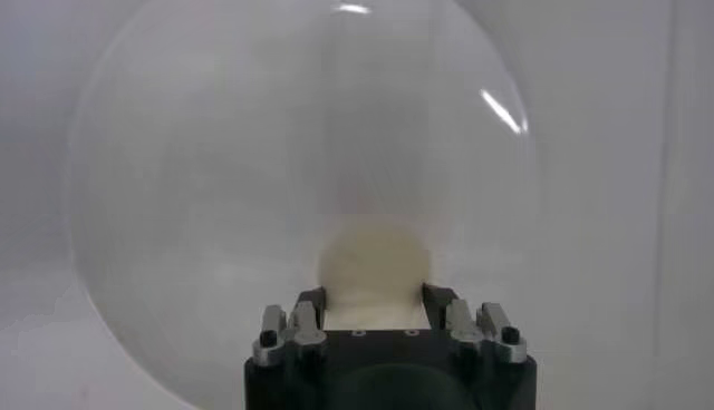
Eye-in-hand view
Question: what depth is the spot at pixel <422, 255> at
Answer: 11.2 in.

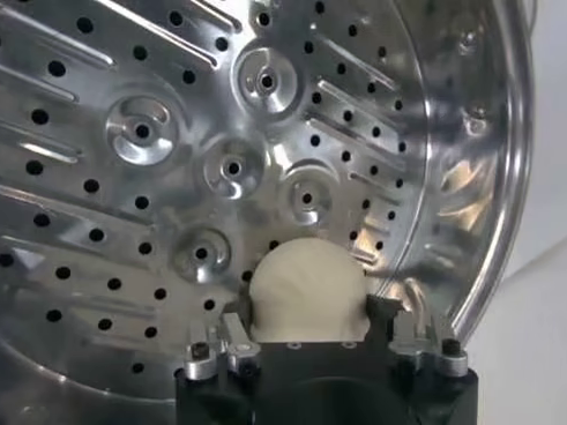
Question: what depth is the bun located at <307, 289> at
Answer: 8.7 in.

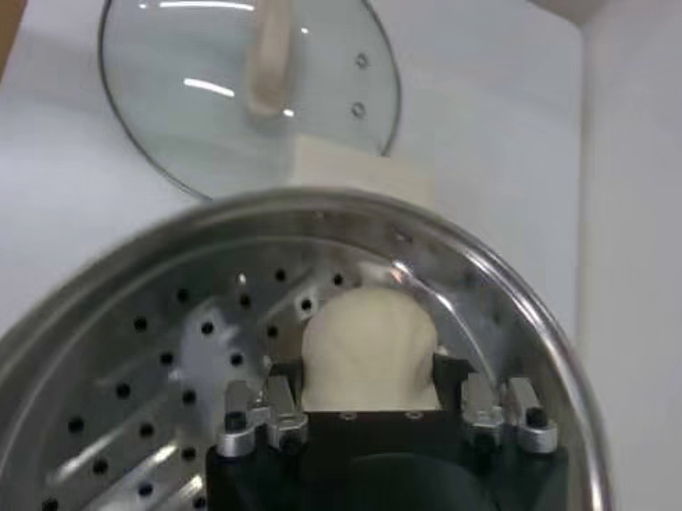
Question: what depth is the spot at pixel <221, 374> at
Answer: 9.6 in.

